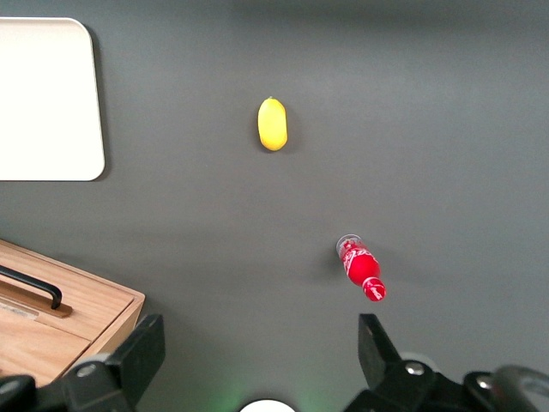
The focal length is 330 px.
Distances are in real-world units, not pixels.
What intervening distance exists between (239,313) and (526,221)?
0.575 metres

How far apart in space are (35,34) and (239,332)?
25.29 inches

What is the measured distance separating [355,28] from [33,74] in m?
0.553

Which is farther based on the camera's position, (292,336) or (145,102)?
(292,336)

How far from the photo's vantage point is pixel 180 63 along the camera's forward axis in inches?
21.99

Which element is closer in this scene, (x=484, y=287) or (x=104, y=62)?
(x=104, y=62)

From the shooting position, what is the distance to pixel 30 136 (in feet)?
1.904

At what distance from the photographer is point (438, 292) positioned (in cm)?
64.5

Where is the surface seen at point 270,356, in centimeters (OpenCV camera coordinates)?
(-1.6, 30.7, 67.3)

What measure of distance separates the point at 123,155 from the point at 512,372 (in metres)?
0.607

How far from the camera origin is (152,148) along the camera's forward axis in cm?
58.7

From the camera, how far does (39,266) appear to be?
589 millimetres

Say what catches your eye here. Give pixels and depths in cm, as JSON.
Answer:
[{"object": "flat cream-white rectangular tray", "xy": [43, 99], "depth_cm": 56.8}]

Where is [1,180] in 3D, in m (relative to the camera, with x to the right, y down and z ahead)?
(-0.506, -0.047, 0.597)

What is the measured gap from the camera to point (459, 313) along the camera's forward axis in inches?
25.77

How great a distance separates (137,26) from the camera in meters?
0.547

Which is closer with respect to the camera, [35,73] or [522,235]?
[35,73]

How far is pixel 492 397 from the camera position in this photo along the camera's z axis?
0.083 meters
